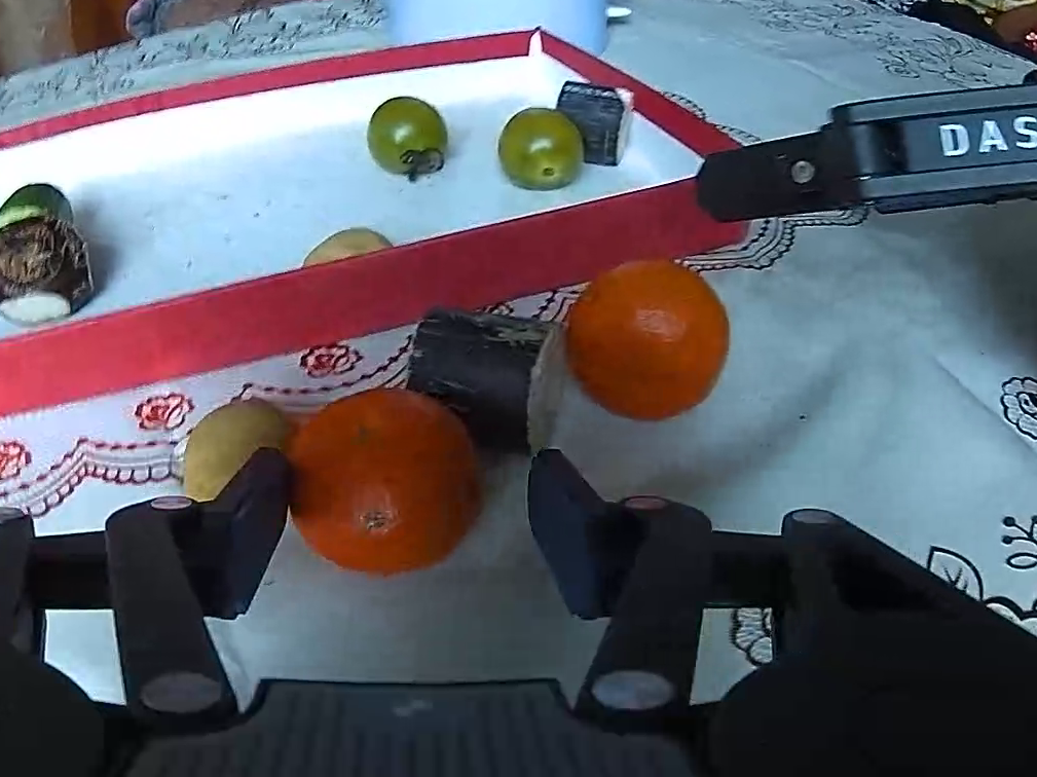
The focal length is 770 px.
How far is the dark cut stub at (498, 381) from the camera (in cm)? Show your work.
Real size ~ 3.7 cm
Edge pixels: (409, 367), (557, 391)
Apparent size = sqrt((557 - 409)**2 + (391 - 367)**2) = 150 px
Depth = focal length * real size / apparent size = 770 * 3.7 / 150 = 19.0 cm
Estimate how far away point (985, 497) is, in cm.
15.0
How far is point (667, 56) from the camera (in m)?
0.475
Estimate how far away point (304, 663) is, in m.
0.147
